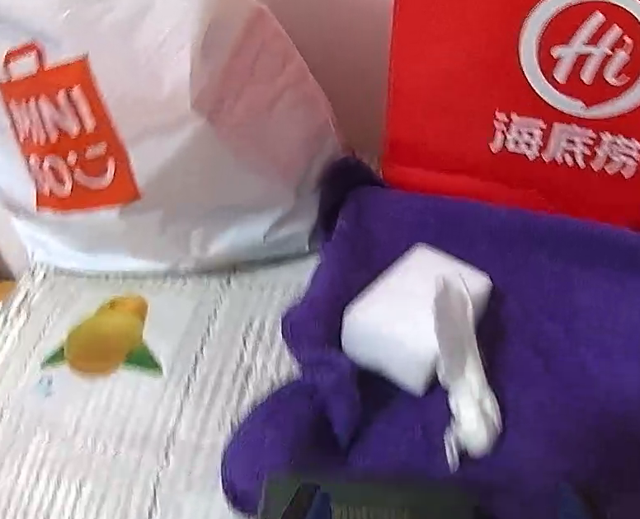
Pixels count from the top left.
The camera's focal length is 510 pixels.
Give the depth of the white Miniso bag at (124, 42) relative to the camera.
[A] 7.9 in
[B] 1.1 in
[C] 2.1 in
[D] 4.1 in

A

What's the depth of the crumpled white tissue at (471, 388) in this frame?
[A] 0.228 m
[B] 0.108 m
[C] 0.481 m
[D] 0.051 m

A

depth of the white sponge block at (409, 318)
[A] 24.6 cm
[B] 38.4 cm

A

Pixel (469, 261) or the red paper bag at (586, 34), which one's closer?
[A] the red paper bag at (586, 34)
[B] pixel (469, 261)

A

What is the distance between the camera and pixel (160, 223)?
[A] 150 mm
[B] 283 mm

B

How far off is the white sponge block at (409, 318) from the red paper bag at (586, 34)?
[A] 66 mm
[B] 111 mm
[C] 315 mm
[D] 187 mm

D

